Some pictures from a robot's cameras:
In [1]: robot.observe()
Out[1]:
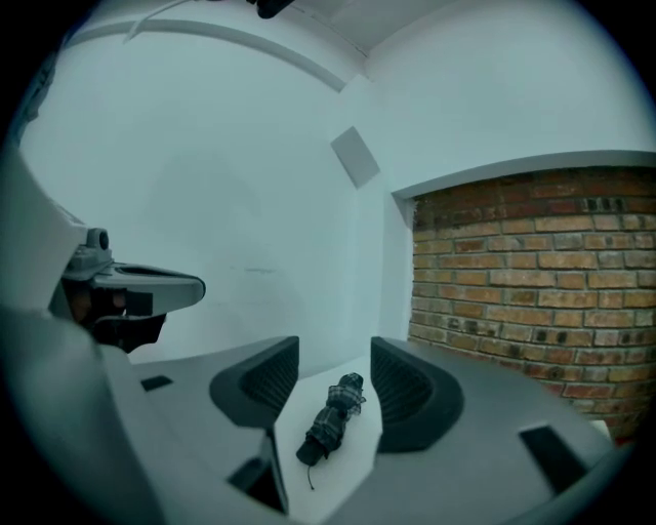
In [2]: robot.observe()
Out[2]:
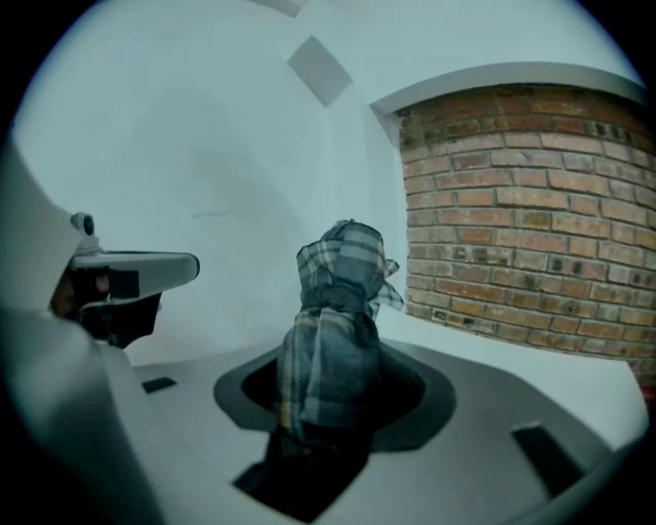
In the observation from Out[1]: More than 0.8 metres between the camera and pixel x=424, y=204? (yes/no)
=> No
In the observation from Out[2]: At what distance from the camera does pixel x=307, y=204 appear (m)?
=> 0.449 metres
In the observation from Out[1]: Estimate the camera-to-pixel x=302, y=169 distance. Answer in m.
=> 0.513 metres
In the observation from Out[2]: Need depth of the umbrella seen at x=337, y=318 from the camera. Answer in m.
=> 0.083 metres
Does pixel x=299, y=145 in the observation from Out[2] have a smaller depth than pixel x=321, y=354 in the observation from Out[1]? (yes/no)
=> Yes
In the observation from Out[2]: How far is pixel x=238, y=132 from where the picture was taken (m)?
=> 0.282 metres
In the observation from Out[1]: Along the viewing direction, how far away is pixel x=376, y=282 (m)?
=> 0.544 metres
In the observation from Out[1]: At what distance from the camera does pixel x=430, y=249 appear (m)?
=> 0.578 metres
